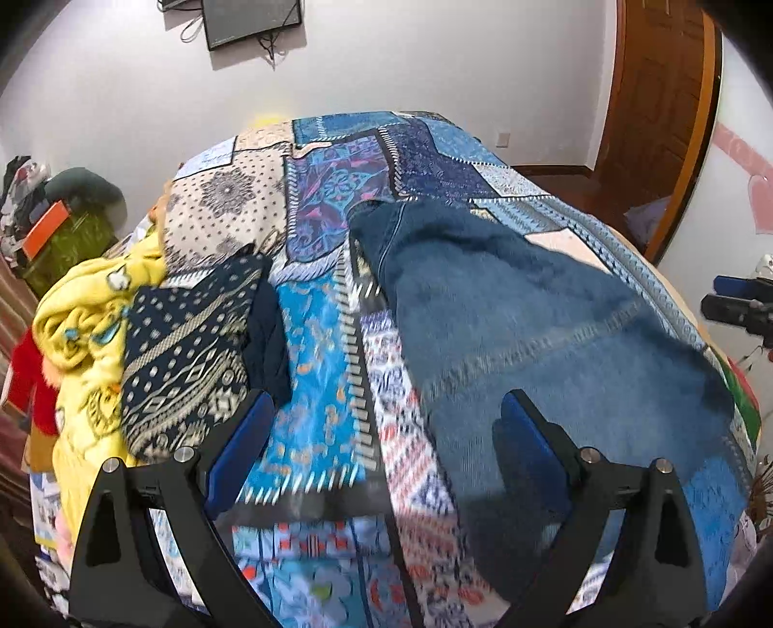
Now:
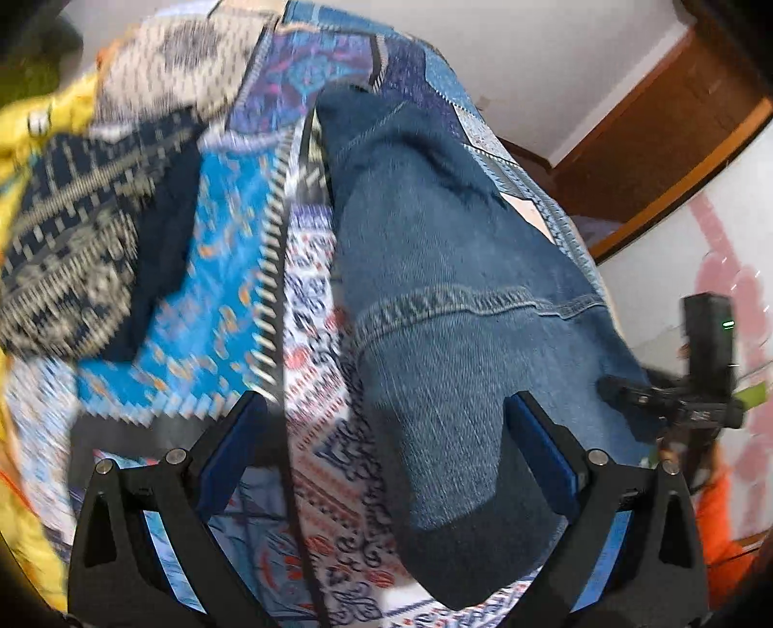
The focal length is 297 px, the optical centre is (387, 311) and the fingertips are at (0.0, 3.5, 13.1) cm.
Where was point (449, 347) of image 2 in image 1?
[483, 402]
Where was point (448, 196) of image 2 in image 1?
[475, 267]
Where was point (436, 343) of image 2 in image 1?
[473, 402]
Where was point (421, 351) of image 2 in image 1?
[463, 411]
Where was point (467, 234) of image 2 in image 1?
[496, 297]
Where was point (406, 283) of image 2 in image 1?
[446, 360]
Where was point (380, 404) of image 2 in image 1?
[444, 455]
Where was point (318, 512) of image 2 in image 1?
[417, 546]
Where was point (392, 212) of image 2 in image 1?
[426, 302]
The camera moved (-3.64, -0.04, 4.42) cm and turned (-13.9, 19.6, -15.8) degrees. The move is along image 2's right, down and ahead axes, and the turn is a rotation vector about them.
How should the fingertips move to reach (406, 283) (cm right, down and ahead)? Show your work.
Same point in image 1: (446, 360)
Lens distortion: small
Without the rotation = (446, 360) rotated by (13.9, -19.6, 15.8) degrees = (339, 288)
Disparity in x = 339 − 406 = -67 px
Pixels from centre = 339 − 387 = -48 px
Depth = (focal length × move right − pixels from centre × move ahead) ÷ disparity = (297 × (-3.64) − (-48) × 4.42) ÷ (-67) = (-1081.08 − (-212.16)) ÷ (-67) = -868.92 ÷ (-67) = 13.0 cm
Right of the camera = (x − centre x) × depth ÷ focal length = (406 − 387) × 13.0 ÷ 297 = 0.8 cm
Down from the camera = (y − centre y) × depth ÷ focal length = (283 − 311) × 13.0 ÷ 297 = -1.2 cm
From the fingertips = (right, down, depth) − fingertips = (0.8, -1.2, 13.0) − (0.0, 3.5, 13.1) = (0.8, -4.7, -0.1) cm
Between the fingers? no
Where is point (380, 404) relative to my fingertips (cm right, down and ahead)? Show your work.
Same point in image 1: (444, 455)
Lens distortion: significant, but it mostly cancels in the depth
Without the rotation = (444, 455) rotated by (13.9, -19.6, 15.8) degrees = (313, 371)
Disparity in x = 313 − 380 = -67 px
Pixels from centre = 313 − 387 = -74 px
Depth = (focal length × move right − pixels from centre × move ahead) ÷ disparity = (297 × (-3.64) − (-74) × 4.42) ÷ (-67) = (-1081.08 − (-327.08)) ÷ (-67) = -754 ÷ (-67) = 11.3 cm
Right of the camera = (x − centre x) × depth ÷ focal length = (380 − 387) × 11.3 ÷ 297 = -0.3 cm
Down from the camera = (y − centre y) × depth ÷ focal length = (404 − 311) × 11.3 ÷ 297 = 3.5 cm
From the fingertips = (right, down, depth) − fingertips = (-0.3, 3.5, 11.3) − (0.0, 3.5, 13.1) = (-0.3, 0.0, -1.8) cm
Between the fingers? yes
